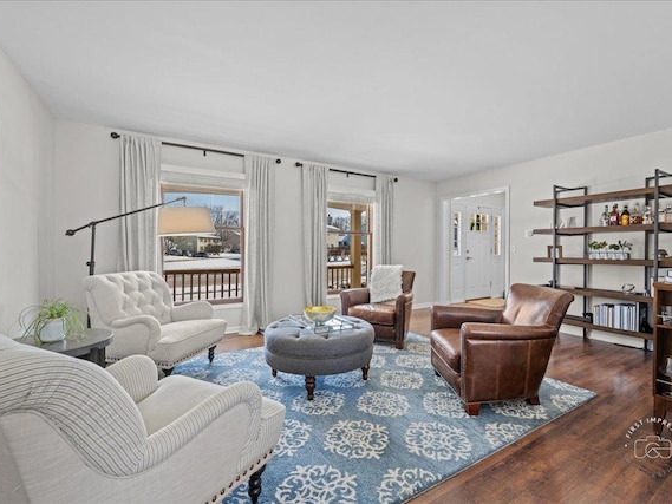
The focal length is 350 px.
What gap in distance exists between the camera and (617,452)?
6.44 feet

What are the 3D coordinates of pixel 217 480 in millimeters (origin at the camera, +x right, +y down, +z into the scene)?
(-427, 831, 1288)

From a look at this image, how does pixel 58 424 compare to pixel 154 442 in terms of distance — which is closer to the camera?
pixel 58 424

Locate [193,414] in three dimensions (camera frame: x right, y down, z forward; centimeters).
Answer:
(-48, 55, 120)

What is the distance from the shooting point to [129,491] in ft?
3.33

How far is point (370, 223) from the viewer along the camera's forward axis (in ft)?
20.5

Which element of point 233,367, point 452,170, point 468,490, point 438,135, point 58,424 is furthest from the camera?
point 452,170

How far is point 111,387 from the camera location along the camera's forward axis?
36.8 inches

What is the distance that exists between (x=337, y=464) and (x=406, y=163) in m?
4.55

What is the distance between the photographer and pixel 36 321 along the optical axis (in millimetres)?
2117

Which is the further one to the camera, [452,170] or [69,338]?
[452,170]

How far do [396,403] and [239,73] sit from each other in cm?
278

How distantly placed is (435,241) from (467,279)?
3.92ft

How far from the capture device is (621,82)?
2.81 metres

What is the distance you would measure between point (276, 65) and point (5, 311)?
269cm

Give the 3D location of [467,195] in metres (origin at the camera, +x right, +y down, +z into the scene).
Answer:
(2.36, -1.02, 6.29)

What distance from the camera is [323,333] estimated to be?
2.84 meters

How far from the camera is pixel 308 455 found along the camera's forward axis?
6.38 feet

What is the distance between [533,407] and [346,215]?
13.7 feet

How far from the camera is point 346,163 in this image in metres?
5.51

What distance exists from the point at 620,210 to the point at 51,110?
6457mm

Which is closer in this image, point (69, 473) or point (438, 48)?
point (69, 473)

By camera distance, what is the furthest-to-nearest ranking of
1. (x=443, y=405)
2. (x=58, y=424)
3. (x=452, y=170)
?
(x=452, y=170) → (x=443, y=405) → (x=58, y=424)
